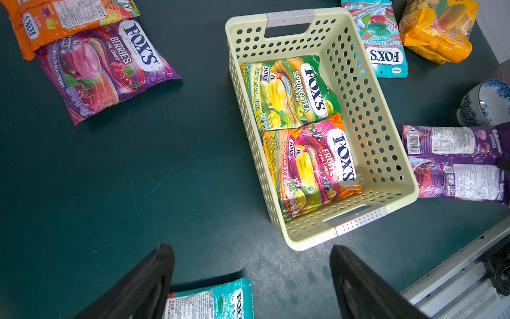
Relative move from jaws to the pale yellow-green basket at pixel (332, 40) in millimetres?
right by 145 millimeters, up by 114 millimeters, forward by 312 millimeters
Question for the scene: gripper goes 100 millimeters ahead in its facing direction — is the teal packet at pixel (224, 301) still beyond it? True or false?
false
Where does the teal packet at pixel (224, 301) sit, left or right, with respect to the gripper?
left
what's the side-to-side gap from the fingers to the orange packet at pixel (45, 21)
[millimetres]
left by 288 millimeters
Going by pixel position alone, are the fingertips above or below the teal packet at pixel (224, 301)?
above
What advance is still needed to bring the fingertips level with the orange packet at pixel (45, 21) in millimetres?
237 millimeters
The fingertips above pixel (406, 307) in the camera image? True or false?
true
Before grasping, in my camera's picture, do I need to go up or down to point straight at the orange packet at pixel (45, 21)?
up
